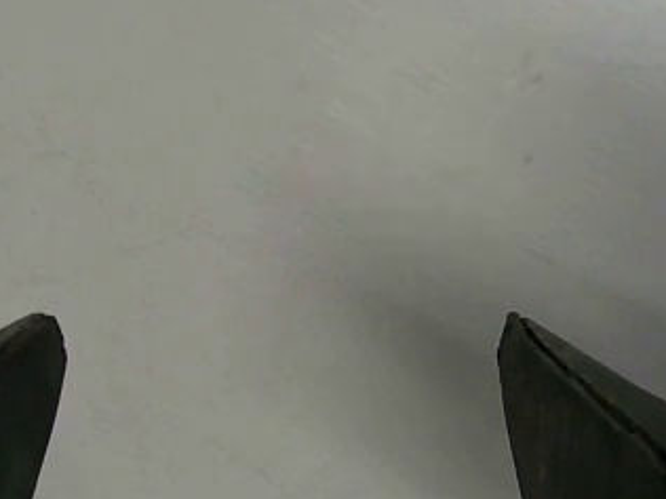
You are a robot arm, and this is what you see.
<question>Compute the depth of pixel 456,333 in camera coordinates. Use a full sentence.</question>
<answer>Pixel 456,333 appears at a camera distance of 0.271 meters.</answer>
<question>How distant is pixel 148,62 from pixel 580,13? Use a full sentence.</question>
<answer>The vector from pixel 580,13 to pixel 148,62 has a length of 0.148 meters.</answer>
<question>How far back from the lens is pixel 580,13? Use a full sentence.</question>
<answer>In camera coordinates, pixel 580,13 has a depth of 0.232 meters.</answer>
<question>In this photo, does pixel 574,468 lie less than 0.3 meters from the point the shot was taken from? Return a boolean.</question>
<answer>true</answer>
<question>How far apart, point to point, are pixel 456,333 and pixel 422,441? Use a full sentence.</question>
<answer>Pixel 456,333 and pixel 422,441 sit about 0.043 meters from each other.</answer>
